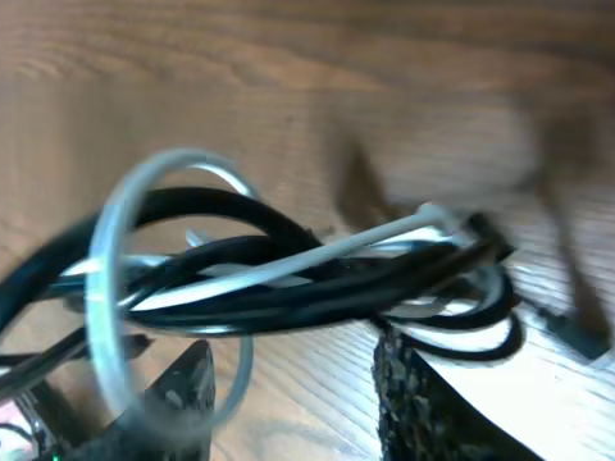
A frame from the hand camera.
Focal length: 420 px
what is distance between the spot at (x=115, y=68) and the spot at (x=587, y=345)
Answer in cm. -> 34.6 cm
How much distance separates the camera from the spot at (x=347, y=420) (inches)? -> 8.7 in
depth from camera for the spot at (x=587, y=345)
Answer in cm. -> 14.9 cm
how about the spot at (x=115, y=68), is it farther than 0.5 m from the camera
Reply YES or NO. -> NO
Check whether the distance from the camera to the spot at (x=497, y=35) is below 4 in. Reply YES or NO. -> NO
